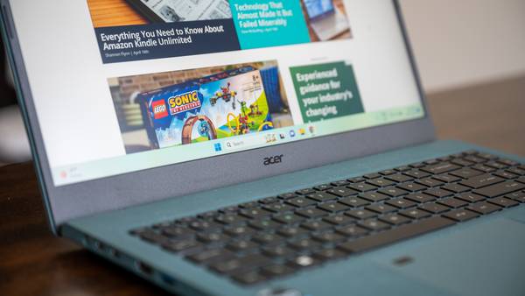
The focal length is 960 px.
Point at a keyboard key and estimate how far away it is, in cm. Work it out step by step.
Location: (395, 235)
Endpoints: (339, 248), (451, 221)
Size in pixels = sqrt((451 - 339)**2 + (248 - 221)**2) = 115 px
True size ~ 8.6 cm
Distance from the camera = focal length * true size / size in pixels = 960 * 8.6 / 115 = 71.8 cm
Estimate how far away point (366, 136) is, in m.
0.94
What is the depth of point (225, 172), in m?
0.84
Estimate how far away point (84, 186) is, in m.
0.77
